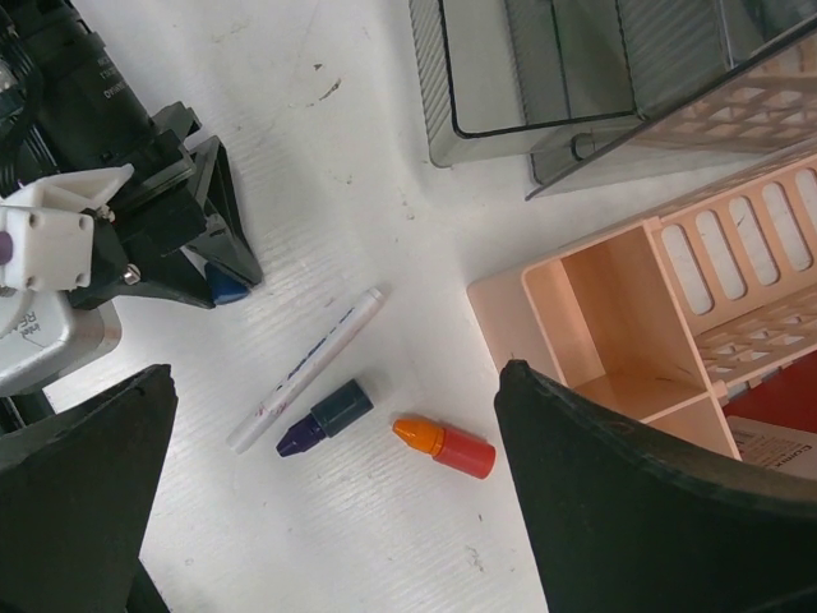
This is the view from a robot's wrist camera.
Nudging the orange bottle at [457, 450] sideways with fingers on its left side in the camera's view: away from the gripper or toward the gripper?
Away from the gripper
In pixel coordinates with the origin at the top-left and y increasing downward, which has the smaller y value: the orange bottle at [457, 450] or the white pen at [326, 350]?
The white pen
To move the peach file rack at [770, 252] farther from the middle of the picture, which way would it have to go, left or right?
Right
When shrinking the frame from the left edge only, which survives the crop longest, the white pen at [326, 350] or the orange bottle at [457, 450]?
The orange bottle
